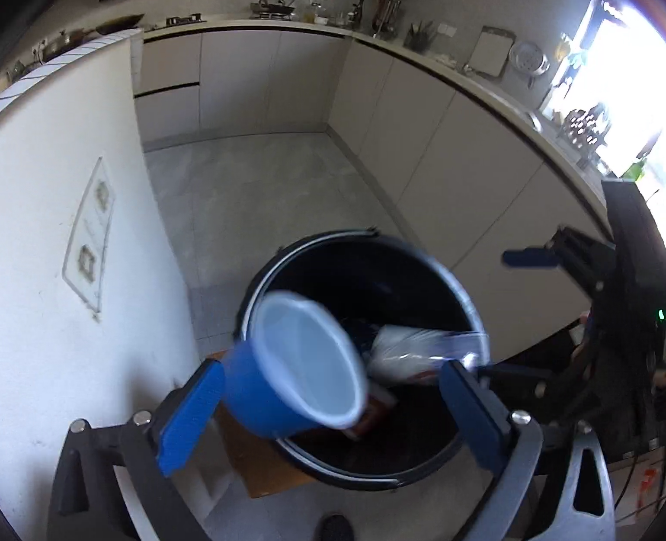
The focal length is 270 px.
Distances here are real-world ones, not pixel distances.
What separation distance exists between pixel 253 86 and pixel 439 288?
5.172 feet

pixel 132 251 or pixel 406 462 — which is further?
pixel 132 251

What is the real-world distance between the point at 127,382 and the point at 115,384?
0.034 metres

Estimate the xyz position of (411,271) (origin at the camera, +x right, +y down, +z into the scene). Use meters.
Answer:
(0.088, 0.001, 0.289)

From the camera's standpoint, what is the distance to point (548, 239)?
0.606 metres

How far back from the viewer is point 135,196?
369 mm

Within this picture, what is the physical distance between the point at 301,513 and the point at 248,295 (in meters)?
0.793

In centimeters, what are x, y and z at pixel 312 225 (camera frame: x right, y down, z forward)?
(-9.2, -20.2, 118.2)

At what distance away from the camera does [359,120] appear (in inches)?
52.56

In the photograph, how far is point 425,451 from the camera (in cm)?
18.4

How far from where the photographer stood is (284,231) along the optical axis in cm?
112.4

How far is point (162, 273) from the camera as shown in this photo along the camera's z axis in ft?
1.707

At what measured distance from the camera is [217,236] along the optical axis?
1.026 metres

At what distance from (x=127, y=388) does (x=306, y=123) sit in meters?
1.809

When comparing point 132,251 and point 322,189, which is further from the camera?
point 322,189

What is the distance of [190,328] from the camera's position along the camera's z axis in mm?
741

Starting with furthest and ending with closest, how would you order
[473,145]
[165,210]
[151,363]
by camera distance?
[165,210], [473,145], [151,363]

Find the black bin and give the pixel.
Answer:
[424,260]

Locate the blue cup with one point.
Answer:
(294,368)
